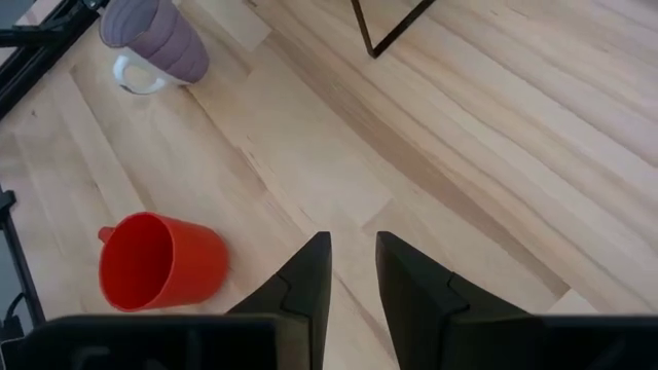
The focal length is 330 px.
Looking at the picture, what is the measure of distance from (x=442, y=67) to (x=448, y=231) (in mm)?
170

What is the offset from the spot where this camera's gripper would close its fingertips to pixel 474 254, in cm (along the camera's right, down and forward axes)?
(11.9, 4.0, 18.2)

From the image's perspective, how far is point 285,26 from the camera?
42.6cm

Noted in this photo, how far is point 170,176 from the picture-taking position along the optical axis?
42.2 centimetres

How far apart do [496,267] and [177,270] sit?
0.270m

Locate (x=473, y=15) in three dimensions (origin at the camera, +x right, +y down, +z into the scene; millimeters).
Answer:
(155, -180, 349)

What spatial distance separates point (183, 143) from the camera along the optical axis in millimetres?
429

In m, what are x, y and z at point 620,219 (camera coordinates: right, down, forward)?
(0.235, 0.026, 0.264)

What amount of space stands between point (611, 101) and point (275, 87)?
1.098ft

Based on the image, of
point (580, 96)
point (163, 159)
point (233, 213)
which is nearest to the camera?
point (580, 96)

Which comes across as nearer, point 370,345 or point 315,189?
point 370,345

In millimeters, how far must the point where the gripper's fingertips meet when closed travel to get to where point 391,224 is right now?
218

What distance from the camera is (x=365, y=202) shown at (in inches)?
13.13

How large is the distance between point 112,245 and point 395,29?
36.6 centimetres

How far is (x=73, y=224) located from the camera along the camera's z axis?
0.455 m

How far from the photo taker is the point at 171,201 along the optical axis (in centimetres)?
41.1

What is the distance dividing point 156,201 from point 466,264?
1.186ft

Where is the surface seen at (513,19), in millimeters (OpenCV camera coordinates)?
(189, -169, 334)

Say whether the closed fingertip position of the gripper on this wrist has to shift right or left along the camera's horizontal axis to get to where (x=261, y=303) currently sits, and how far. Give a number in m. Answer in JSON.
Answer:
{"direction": "left", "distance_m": 0.022}

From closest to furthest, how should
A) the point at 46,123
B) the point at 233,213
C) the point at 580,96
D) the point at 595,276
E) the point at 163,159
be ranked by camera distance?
1. the point at 595,276
2. the point at 580,96
3. the point at 233,213
4. the point at 163,159
5. the point at 46,123

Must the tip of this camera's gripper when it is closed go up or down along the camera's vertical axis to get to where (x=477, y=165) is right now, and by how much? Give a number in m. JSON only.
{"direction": "up", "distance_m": 0.038}

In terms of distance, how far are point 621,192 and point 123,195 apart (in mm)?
535

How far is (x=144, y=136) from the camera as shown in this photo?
1.492 feet

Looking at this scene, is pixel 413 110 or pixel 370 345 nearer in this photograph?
pixel 370 345

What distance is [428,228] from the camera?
308 mm

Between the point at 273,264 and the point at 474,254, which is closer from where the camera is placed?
the point at 474,254

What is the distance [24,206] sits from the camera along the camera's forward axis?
49.8cm
